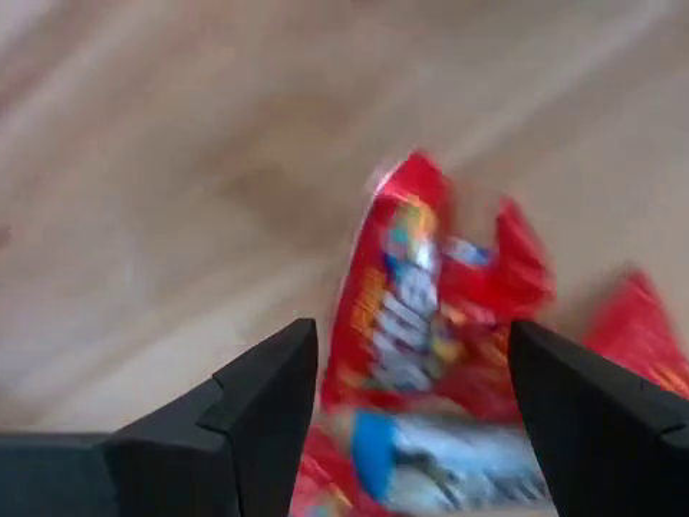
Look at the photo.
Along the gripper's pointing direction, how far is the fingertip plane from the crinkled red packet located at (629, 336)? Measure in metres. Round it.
Approx. 0.02 metres.

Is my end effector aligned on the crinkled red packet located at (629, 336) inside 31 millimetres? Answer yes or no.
No.

